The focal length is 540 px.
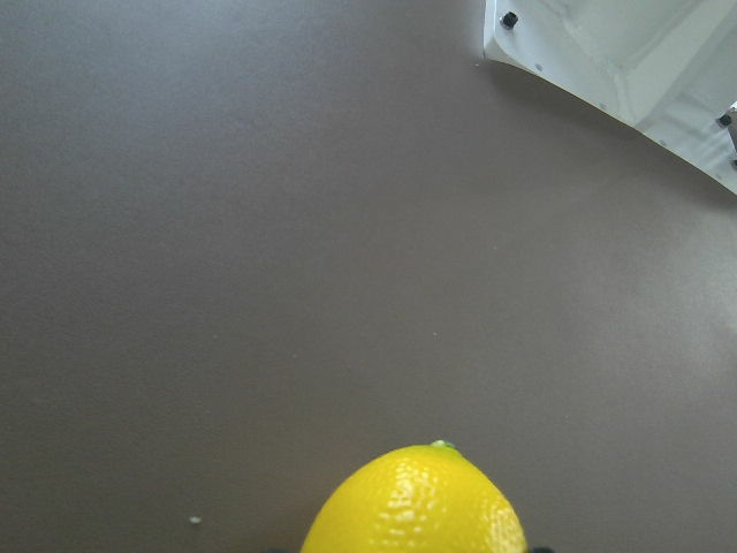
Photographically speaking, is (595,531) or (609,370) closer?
(595,531)

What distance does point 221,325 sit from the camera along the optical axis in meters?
0.194

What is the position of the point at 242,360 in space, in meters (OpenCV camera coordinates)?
(-0.045, 0.029, 0.191)

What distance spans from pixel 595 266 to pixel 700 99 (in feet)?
0.931

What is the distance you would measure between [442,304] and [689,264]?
21.4cm

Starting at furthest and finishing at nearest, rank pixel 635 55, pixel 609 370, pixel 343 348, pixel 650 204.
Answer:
pixel 635 55, pixel 650 204, pixel 609 370, pixel 343 348

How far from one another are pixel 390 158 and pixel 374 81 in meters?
0.057

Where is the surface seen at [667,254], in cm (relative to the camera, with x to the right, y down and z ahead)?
(19.7, -1.7, 35.3)

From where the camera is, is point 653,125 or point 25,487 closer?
point 25,487

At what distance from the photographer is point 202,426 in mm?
174

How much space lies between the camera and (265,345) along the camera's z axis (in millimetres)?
198

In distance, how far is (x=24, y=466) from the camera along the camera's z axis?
14.9 centimetres

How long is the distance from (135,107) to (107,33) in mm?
43

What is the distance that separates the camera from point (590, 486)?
0.763 feet

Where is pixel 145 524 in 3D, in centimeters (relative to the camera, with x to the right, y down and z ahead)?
(-6.5, 7.1, 15.5)

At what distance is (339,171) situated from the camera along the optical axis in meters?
0.258

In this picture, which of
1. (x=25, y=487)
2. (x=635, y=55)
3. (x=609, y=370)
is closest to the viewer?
(x=25, y=487)

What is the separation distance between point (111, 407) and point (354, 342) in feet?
0.295

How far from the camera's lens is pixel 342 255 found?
0.766ft

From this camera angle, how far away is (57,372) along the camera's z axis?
16.3cm

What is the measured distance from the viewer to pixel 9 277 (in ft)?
0.560

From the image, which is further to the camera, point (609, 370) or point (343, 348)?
point (609, 370)

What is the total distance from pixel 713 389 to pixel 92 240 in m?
0.325
